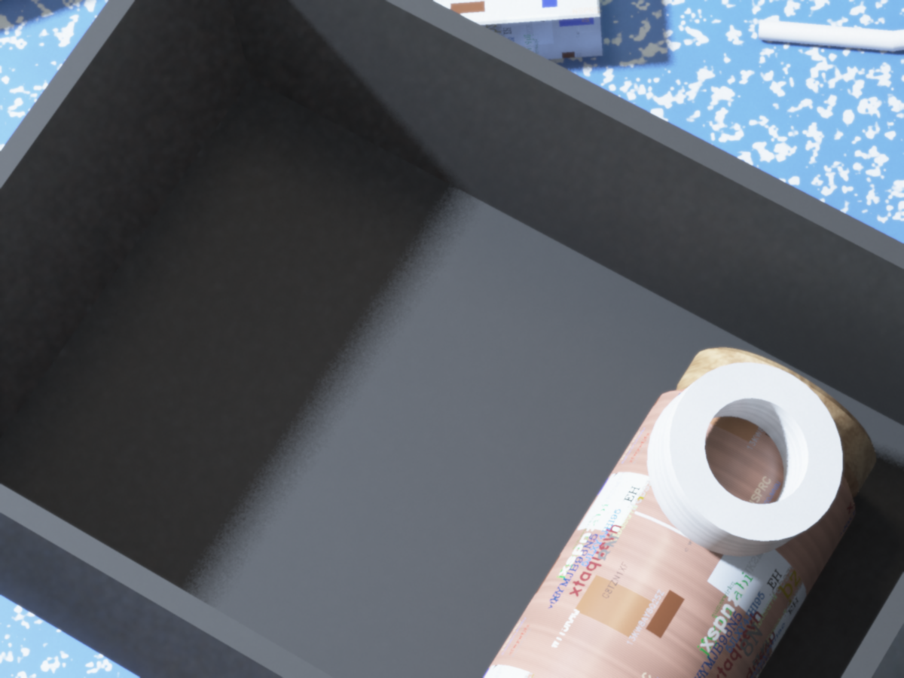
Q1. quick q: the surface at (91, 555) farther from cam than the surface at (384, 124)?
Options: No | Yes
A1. No

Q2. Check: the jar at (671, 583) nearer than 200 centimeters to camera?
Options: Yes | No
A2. Yes

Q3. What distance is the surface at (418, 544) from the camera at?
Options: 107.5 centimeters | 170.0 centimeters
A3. 107.5 centimeters

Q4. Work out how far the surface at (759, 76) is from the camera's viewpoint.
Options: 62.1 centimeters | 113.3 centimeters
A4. 113.3 centimeters

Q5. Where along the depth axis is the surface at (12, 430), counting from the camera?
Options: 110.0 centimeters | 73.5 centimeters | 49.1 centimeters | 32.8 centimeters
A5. 110.0 centimeters

